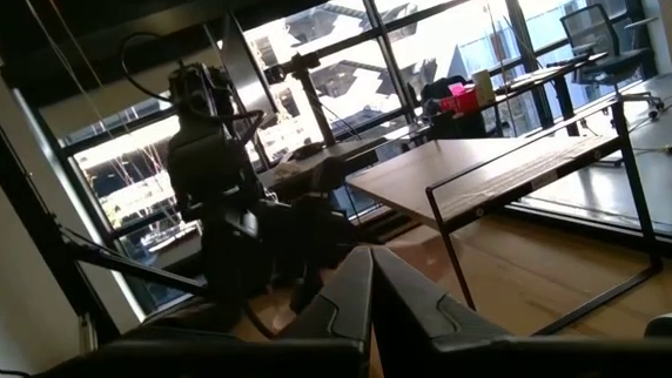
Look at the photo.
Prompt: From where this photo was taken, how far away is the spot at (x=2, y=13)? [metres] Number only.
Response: 2.771

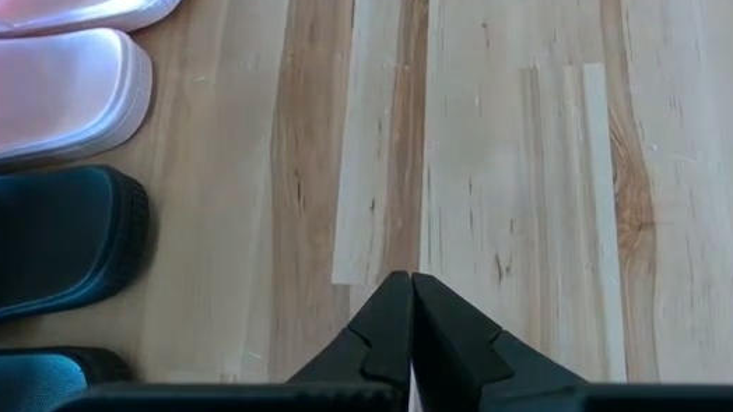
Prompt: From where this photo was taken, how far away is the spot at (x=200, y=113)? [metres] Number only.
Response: 0.280

